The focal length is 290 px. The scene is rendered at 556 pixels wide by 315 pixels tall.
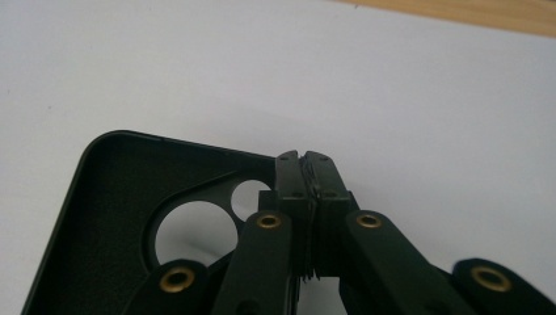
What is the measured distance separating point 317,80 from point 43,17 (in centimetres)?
23.6

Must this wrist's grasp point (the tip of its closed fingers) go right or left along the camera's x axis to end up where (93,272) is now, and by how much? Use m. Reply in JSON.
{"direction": "left", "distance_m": 0.059}

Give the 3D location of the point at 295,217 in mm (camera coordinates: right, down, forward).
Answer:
(5, 15, 72)

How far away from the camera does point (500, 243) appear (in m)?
0.13

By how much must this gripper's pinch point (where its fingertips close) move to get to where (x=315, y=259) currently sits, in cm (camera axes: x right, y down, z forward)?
(0.1, 2.0, -3.7)

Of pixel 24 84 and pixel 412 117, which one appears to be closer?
pixel 412 117

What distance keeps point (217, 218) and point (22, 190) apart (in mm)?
109

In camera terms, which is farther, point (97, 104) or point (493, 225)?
point (97, 104)

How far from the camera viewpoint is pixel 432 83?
0.591 ft

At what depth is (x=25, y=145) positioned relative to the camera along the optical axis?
16.6 cm

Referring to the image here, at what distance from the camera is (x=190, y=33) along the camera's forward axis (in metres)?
0.22

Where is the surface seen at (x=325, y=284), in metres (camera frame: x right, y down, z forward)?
(0.019, 0.049, 0.110)

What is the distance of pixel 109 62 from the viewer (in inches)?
7.99

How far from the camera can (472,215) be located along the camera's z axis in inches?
5.24

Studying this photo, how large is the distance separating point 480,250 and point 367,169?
2.35 inches

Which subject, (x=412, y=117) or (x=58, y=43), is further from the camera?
(x=58, y=43)

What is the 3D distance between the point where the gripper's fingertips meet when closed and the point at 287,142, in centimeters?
5.0

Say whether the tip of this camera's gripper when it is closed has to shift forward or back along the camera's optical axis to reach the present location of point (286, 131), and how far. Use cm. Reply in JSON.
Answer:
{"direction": "forward", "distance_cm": 5.2}

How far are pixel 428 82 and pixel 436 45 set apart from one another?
0.131 feet

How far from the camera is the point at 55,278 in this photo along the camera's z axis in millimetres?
77

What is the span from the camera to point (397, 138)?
0.520 ft

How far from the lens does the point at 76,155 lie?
0.16 meters

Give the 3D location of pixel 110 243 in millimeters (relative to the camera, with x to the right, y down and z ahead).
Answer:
(-47, 25, 81)

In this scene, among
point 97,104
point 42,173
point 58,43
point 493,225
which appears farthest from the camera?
point 58,43

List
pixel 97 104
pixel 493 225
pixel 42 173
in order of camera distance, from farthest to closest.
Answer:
1. pixel 97 104
2. pixel 42 173
3. pixel 493 225

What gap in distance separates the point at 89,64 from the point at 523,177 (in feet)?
0.91

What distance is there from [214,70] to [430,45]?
15.3 cm
